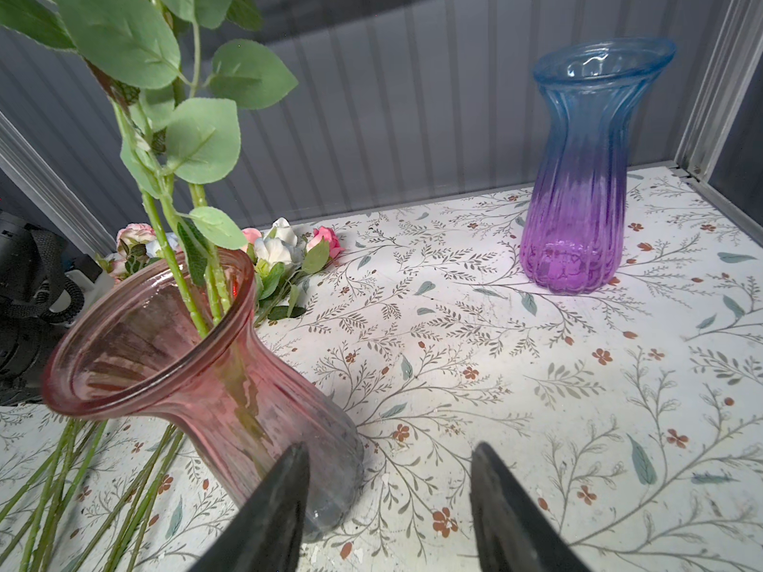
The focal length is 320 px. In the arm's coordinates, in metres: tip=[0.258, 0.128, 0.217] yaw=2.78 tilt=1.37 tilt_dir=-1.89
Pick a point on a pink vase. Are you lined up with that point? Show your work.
Pink vase: pixel (132, 362)
Spot straight below the gripper: below the picture
Offset right in the picture ≈ -0.144 m
Offset up in the picture ≈ 0.070 m
Picture right, in the arm's axes = (cos(yaw), sin(yaw)) = (cos(2.78), sin(2.78)) = (-0.935, 0.354)
Picture up, in the arm's axes = (-sin(yaw), cos(yaw)) = (-0.354, -0.935)
Move = offset right × picture right + offset up × picture up = -0.144 × (-0.935, 0.354) + 0.070 × (-0.354, -0.935) = (0.110, -0.116) m
New position = tip + move = (0.258, 0.128) + (0.110, -0.116) = (0.368, 0.012) m
Distance to move = √(0.110² + (-0.116)²) = 0.160 m
Lined up (within 0.02 m)? 0.160 ≥ 0.02, so no
